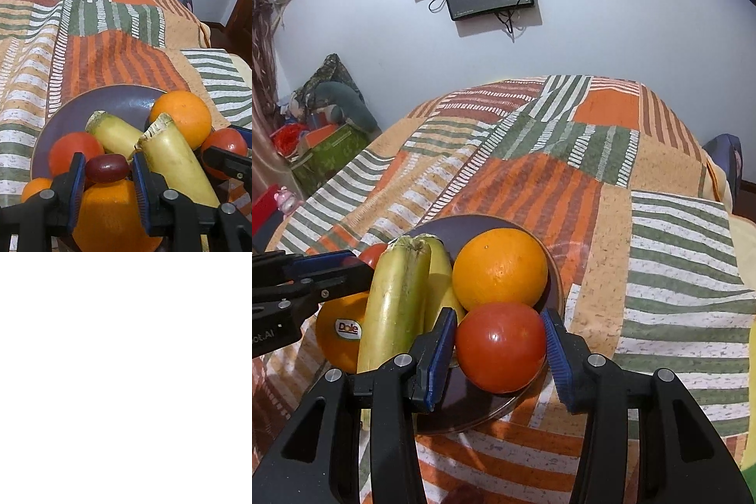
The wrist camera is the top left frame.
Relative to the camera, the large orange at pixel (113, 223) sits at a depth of 4.1 inches.
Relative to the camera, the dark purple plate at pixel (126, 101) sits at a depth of 8.4 inches.
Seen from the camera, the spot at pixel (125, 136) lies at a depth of 6.6 inches.
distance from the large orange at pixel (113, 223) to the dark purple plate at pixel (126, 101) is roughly 5.4 inches
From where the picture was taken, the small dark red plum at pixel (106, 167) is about 4.4 inches away.
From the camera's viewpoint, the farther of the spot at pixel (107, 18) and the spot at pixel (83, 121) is the spot at pixel (107, 18).
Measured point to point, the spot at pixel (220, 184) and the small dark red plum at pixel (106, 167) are 5.1 inches apart.
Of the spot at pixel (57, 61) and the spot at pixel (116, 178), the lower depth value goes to the spot at pixel (116, 178).
